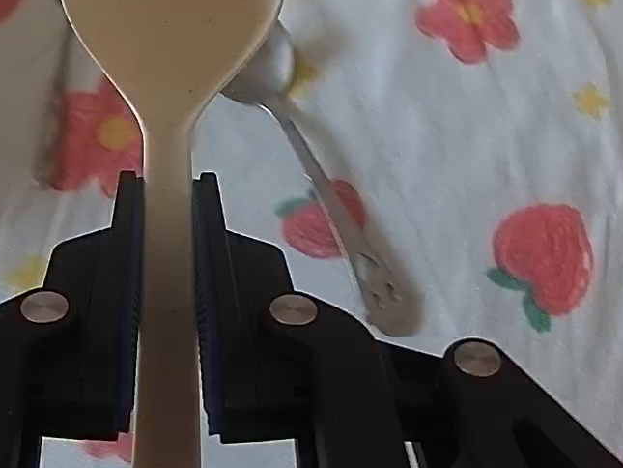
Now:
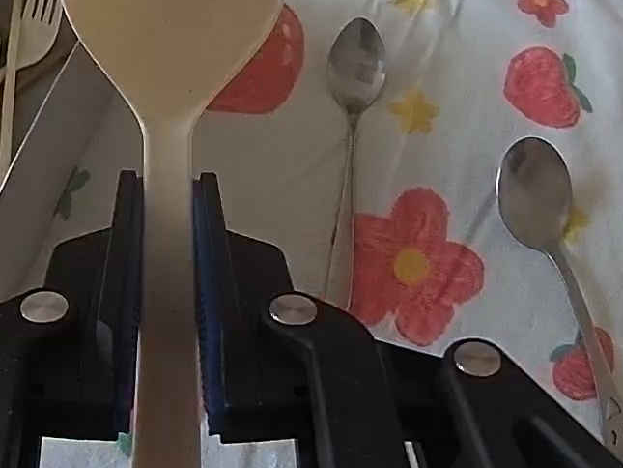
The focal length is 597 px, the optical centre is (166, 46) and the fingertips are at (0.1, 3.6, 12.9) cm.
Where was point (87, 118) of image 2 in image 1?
out of view
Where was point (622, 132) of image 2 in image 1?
out of view
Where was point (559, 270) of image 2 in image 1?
[279, 123]
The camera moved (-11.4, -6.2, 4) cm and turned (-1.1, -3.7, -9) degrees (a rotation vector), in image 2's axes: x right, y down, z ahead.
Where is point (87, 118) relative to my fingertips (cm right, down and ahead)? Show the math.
Match in image 1: out of view, so can't triangulate
Depth by eye ≈ 27.1 cm
Right of the camera = (x − centre x) × depth ÷ focal length = (87 − 166) × 27.1 ÷ 597 = -3.6 cm
Down from the camera = (y − centre y) × depth ÷ focal length = (118 − 46) × 27.1 ÷ 597 = 3.3 cm
From the fingertips = (right, down, depth) − fingertips = (-3.6, 3.3, 27.1) − (0.1, 3.6, 12.9) = (-3.7, -0.3, 14.2) cm
Is that point where the fingertips would close? no
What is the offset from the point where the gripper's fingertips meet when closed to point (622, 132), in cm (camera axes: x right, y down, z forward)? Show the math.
Match in image 1: out of view, so can't triangulate
Depth by eye ≈ 24.2 cm
Right of the camera ≈ 23.8 cm
Down from the camera ≈ 4.5 cm
From the fingertips = (right, down, depth) − fingertips = (23.8, 4.5, 24.2) − (0.1, 3.6, 12.9) = (23.7, 0.9, 11.3) cm
Is that point where the fingertips would close? no
